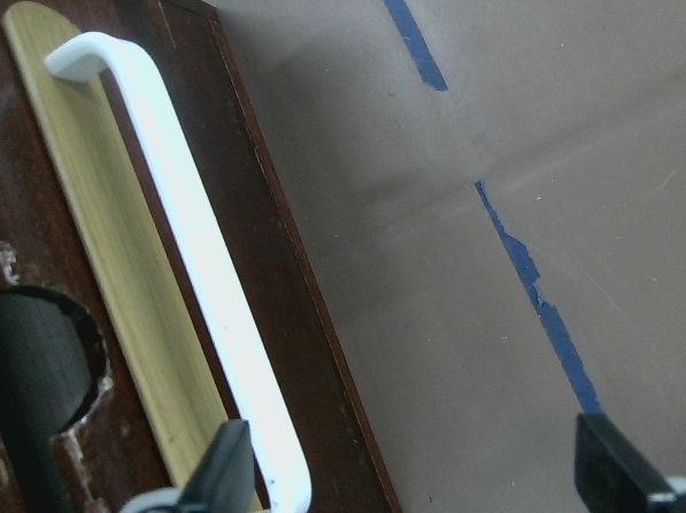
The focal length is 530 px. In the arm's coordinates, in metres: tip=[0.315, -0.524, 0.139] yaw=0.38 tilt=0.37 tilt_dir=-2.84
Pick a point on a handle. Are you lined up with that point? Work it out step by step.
Handle: pixel (83, 56)
Where the gripper would land: (485, 327)
Offset right in the image ≈ -0.098 m
Offset up in the image ≈ 0.117 m
Image right, in the arm's axes = (cos(yaw), sin(yaw)) = (cos(0.38), sin(0.38)) = (0.929, 0.371)
Image up, in the arm's axes = (-sin(yaw), cos(yaw)) = (-0.371, 0.929)
Move = offset right × image right + offset up × image up = -0.098 × (0.929, 0.371) + 0.117 × (-0.371, 0.929) = (-0.134, 0.072) m
Goal = tip + move = (0.315, -0.524) + (-0.134, 0.072) = (0.181, -0.452) m
Distance to move = √((-0.134)² + 0.072²) = 0.152 m
Lined up (within 0.02 m)? 0.152 ≥ 0.02, so no
